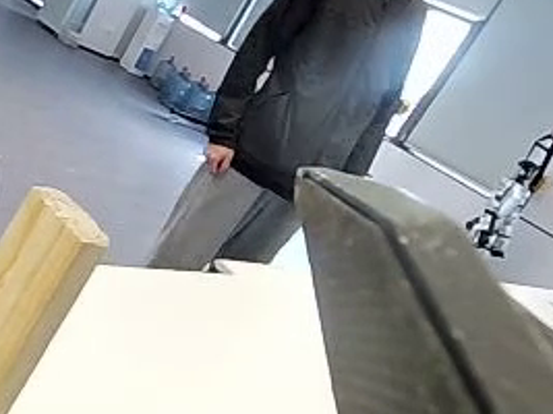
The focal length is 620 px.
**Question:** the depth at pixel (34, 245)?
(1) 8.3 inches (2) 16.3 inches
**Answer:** (1)

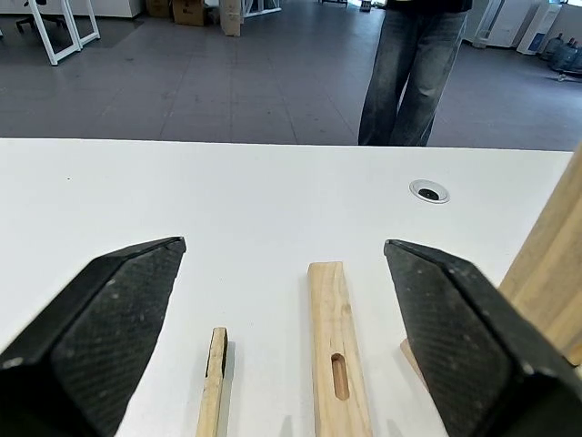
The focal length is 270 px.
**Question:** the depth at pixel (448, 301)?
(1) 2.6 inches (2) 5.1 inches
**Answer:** (1)

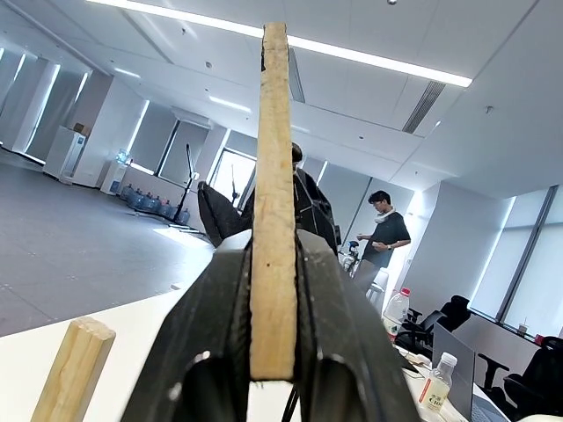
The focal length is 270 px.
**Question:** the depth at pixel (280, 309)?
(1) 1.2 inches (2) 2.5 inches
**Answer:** (2)

